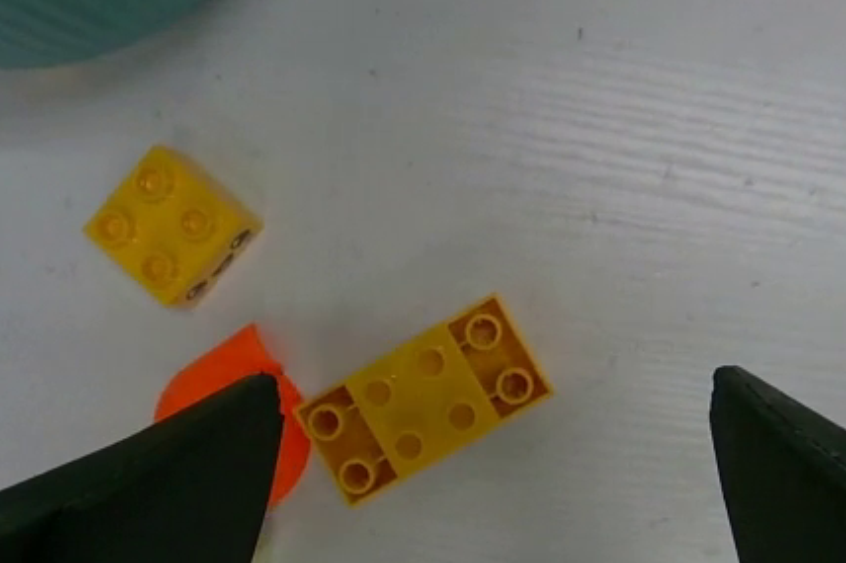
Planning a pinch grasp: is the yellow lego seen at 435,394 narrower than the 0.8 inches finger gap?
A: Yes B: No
B

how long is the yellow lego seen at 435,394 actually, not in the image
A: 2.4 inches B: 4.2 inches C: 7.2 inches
A

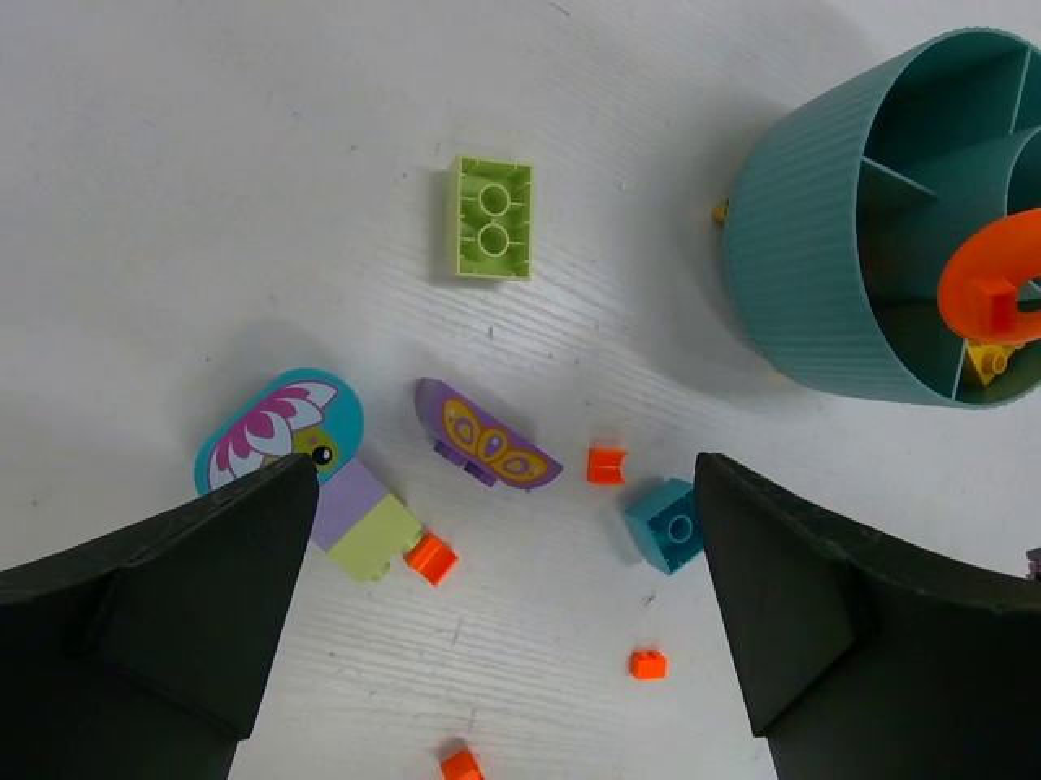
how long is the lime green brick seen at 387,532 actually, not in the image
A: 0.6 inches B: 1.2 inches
B

